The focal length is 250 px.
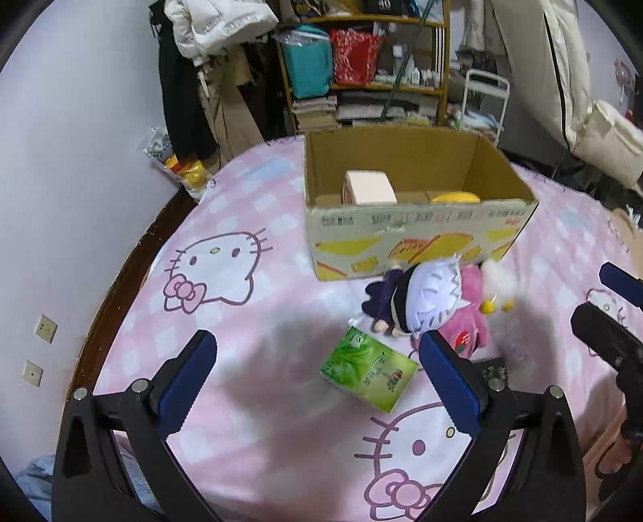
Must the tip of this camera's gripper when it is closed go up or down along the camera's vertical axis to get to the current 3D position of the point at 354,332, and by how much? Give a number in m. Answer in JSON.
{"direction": "down", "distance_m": 0.031}

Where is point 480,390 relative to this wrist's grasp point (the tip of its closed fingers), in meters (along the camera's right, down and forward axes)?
(0.054, 0.008, -0.069)

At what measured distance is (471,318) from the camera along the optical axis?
7.51 inches

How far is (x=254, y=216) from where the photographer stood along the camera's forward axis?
0.36 meters

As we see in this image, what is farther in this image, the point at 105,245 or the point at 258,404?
the point at 105,245

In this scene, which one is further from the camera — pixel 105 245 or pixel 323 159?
pixel 105 245

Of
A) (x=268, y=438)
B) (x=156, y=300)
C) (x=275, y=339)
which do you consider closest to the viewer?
(x=268, y=438)

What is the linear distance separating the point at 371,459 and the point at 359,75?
44.53 inches

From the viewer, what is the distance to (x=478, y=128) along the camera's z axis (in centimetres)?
72.1

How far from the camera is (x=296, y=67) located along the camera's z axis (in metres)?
0.75

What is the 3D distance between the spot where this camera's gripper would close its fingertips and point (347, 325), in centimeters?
12.2

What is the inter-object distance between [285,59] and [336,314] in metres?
1.00

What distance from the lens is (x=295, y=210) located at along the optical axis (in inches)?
13.72

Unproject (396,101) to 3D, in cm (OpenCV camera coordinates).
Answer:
(35.7, -72.5, 91.1)

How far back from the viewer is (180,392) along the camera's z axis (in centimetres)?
6.9

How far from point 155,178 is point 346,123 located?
93.1 centimetres

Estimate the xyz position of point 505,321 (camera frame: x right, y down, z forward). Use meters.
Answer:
(0.218, 0.069, 0.221)

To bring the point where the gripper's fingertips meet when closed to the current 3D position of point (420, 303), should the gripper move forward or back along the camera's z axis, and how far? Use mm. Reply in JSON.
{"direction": "forward", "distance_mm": 50}

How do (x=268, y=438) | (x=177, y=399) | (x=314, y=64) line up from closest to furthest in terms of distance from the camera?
(x=177, y=399) < (x=268, y=438) < (x=314, y=64)

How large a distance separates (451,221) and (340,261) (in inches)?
4.42

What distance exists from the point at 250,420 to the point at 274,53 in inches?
50.79

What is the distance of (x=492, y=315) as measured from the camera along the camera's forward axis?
230 millimetres

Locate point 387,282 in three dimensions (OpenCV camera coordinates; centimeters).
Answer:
(6.9, 2.0, 24.0)

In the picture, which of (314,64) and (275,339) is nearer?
(275,339)

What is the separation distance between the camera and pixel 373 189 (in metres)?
0.27

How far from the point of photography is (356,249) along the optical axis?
22.6 cm

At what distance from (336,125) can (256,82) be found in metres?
0.43
